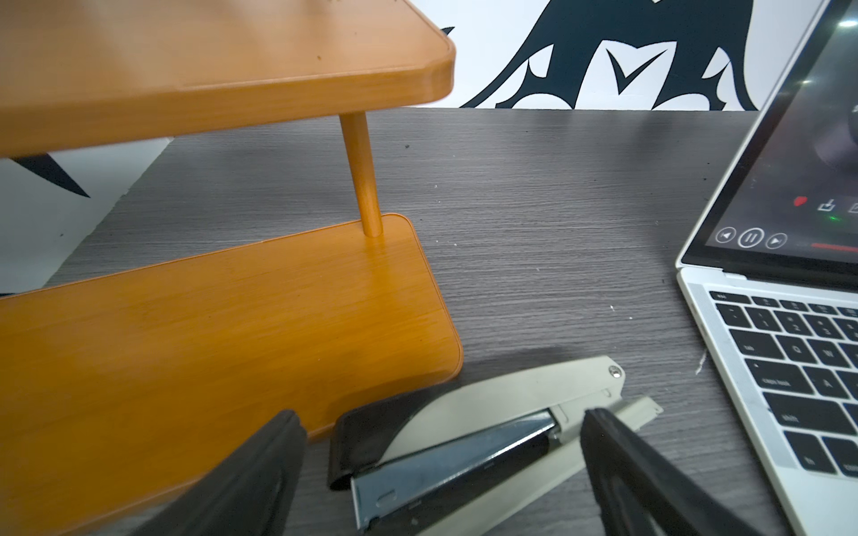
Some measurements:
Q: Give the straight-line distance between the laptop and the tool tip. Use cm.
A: Approximately 27.2 cm
